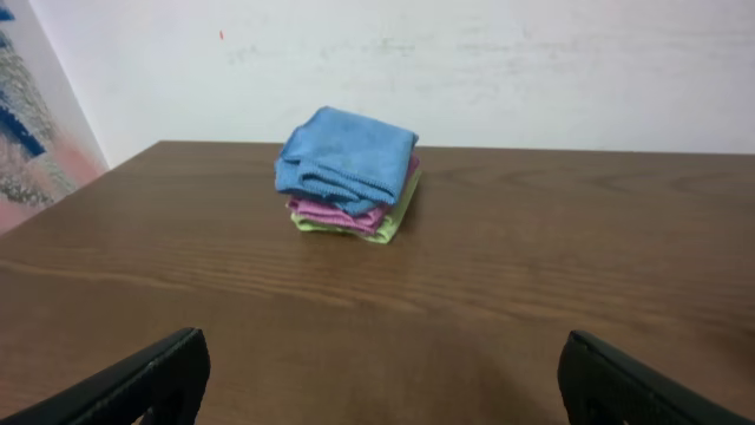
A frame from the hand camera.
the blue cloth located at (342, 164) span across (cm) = 12.7
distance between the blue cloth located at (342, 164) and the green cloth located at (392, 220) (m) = 0.080
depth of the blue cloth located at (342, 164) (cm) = 37.5
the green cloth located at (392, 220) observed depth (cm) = 40.6
